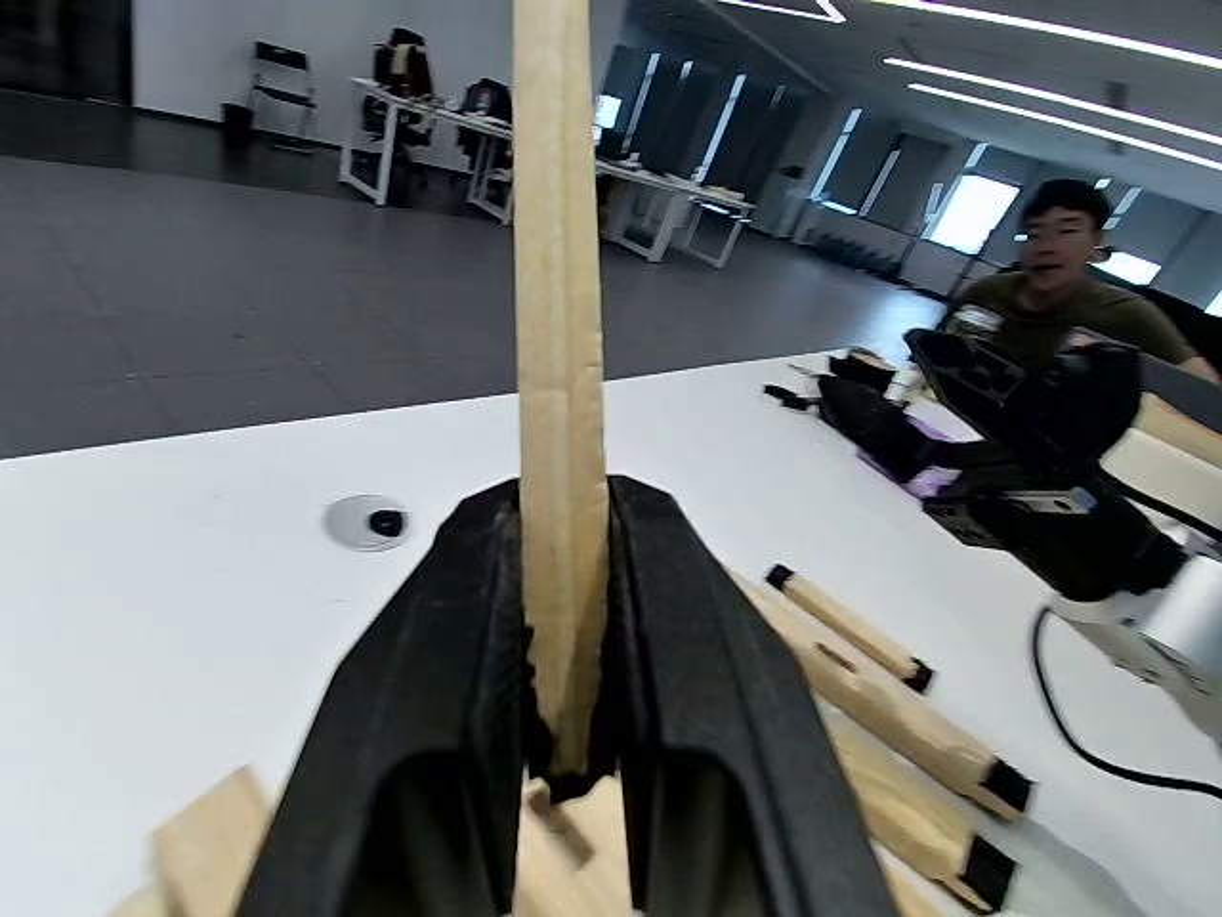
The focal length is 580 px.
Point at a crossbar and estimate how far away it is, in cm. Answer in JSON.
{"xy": [558, 383], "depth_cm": 7.5}
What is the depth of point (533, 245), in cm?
8.0
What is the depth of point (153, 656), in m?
0.274
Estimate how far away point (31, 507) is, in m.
0.319
